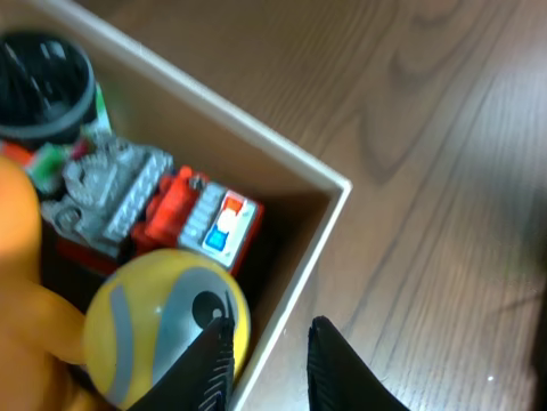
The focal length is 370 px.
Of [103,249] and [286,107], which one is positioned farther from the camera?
[286,107]

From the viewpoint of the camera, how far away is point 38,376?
0.432 feet

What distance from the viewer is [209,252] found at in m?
0.147

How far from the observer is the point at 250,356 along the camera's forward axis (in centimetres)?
13.7

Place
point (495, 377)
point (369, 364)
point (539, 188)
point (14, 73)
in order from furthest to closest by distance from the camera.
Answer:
point (539, 188) > point (495, 377) > point (369, 364) > point (14, 73)

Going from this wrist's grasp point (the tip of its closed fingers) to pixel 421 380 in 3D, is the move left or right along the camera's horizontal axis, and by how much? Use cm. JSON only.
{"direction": "right", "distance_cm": 10.2}

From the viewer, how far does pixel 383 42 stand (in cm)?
33.6

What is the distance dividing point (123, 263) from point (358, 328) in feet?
0.517

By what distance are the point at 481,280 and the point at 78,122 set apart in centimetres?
29.1

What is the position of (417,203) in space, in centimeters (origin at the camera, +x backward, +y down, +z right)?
(-29.1, -0.1, 11.2)

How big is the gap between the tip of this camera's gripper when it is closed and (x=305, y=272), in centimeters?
4.9

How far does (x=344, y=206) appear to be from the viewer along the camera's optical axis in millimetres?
273

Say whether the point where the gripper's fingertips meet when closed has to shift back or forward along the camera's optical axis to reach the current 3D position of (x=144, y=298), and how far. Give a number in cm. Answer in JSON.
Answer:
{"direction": "forward", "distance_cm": 1.9}

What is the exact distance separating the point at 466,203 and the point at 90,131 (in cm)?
28.0

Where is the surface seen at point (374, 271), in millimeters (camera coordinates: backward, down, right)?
(-263, 46, 71)

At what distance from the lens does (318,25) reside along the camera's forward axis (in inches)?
12.61

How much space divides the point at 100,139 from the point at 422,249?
0.230 m

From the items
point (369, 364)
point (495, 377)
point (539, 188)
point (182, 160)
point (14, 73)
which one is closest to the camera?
point (14, 73)

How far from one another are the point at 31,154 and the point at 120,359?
0.106 meters

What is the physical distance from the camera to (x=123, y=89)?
0.172 meters

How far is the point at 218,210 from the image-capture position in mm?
157

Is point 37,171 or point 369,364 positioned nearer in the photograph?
point 37,171

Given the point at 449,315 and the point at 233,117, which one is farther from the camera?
the point at 449,315

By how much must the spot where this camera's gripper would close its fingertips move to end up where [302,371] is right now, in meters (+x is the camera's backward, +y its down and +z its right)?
(-0.133, 0.069, 0.021)

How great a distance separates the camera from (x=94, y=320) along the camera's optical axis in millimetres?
118

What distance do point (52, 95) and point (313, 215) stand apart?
12.7cm

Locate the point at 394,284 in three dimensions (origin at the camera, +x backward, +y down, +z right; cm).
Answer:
(-26.4, 5.6, 8.6)
